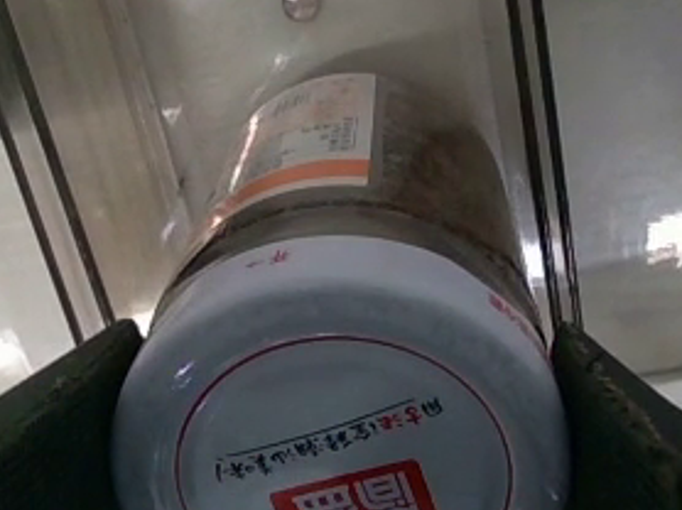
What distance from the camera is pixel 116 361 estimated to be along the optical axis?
0.132m

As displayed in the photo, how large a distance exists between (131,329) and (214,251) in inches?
0.89

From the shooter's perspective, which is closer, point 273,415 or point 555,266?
point 273,415

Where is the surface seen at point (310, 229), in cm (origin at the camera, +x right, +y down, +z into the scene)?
(-0.4, -0.3, 12.5)

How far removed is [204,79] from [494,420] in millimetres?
119

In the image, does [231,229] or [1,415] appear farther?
[231,229]

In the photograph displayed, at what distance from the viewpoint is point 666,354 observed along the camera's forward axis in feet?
0.781

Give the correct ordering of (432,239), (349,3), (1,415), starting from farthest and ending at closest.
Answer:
(349,3) > (432,239) > (1,415)

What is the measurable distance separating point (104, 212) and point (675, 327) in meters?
0.141

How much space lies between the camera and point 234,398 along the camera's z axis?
0.122 meters

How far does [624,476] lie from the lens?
101 millimetres

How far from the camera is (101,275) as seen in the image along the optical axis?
9.12 inches

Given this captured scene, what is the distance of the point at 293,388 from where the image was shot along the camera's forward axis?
0.396ft

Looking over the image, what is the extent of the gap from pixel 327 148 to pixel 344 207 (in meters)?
0.023

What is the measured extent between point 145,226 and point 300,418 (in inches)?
4.55

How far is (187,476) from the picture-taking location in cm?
12.7

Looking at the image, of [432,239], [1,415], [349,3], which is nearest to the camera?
[1,415]

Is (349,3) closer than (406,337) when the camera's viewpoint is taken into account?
No

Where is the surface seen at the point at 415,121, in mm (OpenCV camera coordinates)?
(14, -25, 179)

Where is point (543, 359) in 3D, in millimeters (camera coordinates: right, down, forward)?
(26, 13, 124)

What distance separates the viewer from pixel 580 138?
0.215m

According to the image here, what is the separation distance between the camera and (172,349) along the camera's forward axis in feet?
0.395

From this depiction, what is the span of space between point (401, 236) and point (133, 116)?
0.363 ft
